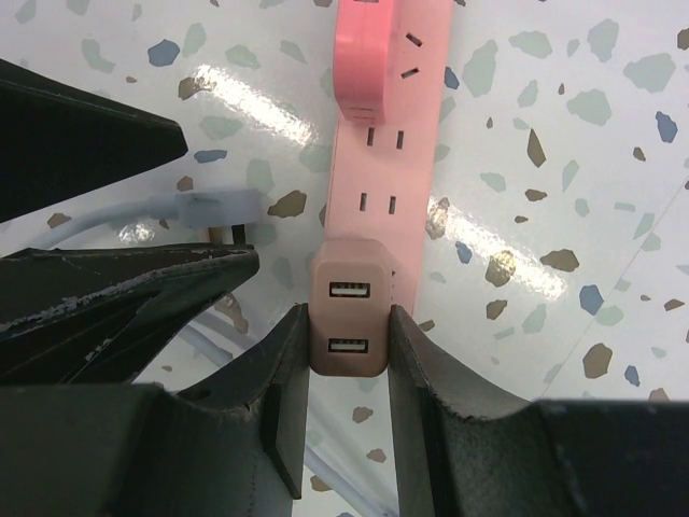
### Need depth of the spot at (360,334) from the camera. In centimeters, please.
13.1cm

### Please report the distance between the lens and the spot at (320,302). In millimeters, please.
129mm

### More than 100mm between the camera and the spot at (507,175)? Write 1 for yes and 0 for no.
1

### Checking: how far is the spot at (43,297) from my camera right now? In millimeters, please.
75mm

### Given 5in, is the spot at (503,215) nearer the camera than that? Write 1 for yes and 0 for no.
0

